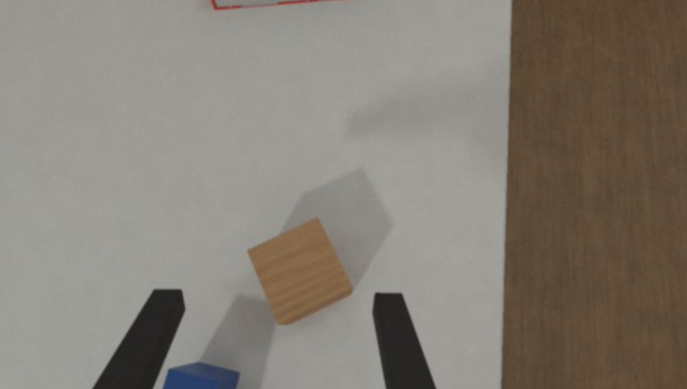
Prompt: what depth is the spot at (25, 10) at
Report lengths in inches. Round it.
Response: Looks like 12 in.

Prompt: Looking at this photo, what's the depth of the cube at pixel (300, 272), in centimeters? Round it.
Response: Approximately 20 cm.

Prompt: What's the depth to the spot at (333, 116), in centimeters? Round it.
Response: Estimated at 27 cm.

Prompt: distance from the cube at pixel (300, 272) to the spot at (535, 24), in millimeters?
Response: Looks like 1303 mm.

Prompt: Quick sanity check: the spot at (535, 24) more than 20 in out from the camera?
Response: Yes.

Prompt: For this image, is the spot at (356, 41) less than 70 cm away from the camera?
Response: Yes.

